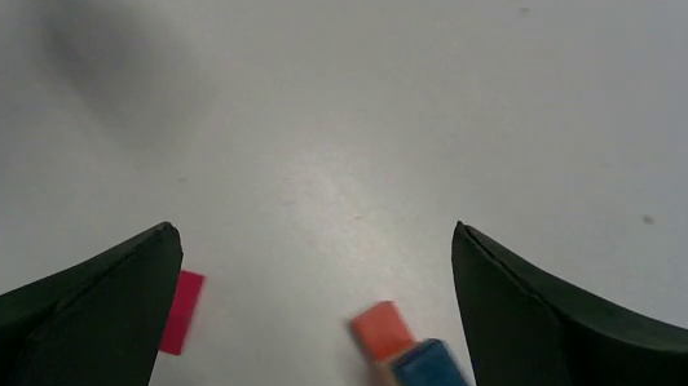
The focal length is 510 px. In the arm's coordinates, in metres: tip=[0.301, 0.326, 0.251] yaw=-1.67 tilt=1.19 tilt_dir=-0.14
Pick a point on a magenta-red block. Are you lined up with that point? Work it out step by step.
Magenta-red block: at (190, 282)
Spot straight below the gripper: (301, 295)
Error right in the image ≈ -0.078 m
Error up in the image ≈ 0.007 m
Image right, in the arm's axes = (cos(yaw), sin(yaw)) = (cos(-1.67), sin(-1.67)) = (-0.099, -0.995)
Image up, in the arm's axes = (-sin(yaw), cos(yaw)) = (0.995, -0.099)
Move = error right × image right + error up × image up = -0.078 × (-0.099, -0.995) + 0.007 × (0.995, -0.099) = (0.015, 0.077) m
New position = tip + move = (0.301, 0.326) + (0.015, 0.077) = (0.316, 0.403) m
Length of the move = √(0.015² + 0.077²) = 0.078 m
Lined up (within 0.02 m)? 0.078 ≥ 0.02, so no
